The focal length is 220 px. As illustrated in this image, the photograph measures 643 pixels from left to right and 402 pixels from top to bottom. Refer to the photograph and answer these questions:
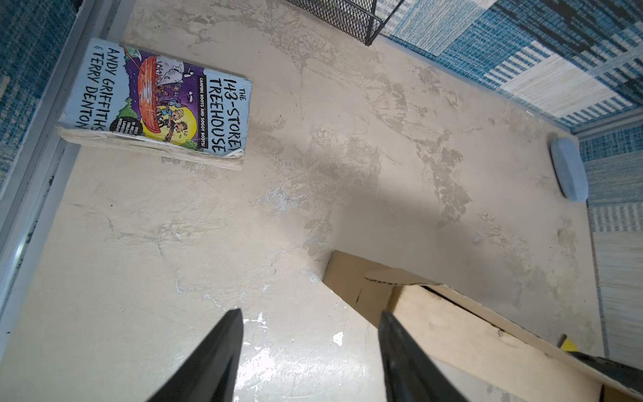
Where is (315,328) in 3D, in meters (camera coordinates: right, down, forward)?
(0.011, 0.184, 0.330)

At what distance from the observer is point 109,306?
0.849 ft

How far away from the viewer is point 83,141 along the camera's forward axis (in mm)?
259

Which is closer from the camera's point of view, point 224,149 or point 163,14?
point 224,149

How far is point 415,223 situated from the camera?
1.373 feet

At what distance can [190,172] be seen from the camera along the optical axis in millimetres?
309

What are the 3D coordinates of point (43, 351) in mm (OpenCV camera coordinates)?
(-278, 155, 236)

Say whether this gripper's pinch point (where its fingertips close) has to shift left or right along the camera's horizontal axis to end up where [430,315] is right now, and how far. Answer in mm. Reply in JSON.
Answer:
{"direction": "right", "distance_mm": 108}

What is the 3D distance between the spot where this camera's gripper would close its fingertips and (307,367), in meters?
0.29

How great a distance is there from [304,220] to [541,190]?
0.63m

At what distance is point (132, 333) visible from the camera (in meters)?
0.26

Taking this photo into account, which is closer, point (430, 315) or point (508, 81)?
point (430, 315)

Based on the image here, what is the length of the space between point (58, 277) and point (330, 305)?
1.087 ft

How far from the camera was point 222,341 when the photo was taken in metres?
0.07

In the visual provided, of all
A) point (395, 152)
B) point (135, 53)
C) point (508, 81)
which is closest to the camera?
point (135, 53)

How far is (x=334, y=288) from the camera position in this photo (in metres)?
0.30

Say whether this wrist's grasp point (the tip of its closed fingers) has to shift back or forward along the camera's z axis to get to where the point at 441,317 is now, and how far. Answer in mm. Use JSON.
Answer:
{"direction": "forward", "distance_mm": 105}

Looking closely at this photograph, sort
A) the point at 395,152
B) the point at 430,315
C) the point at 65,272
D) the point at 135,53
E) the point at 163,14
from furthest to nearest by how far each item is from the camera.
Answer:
the point at 395,152, the point at 163,14, the point at 135,53, the point at 65,272, the point at 430,315

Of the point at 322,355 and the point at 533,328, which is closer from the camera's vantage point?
the point at 322,355

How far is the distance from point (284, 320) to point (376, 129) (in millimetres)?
343

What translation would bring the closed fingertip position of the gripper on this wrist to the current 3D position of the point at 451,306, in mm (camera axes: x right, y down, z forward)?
(130, 43, 107)

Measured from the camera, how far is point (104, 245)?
0.27 meters

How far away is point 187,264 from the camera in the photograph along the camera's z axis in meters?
0.29

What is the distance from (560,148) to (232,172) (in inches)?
31.62

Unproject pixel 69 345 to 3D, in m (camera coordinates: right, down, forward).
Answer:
(-0.259, 0.154, 0.243)

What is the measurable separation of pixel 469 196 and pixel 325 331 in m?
0.39

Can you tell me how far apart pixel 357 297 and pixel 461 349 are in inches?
3.86
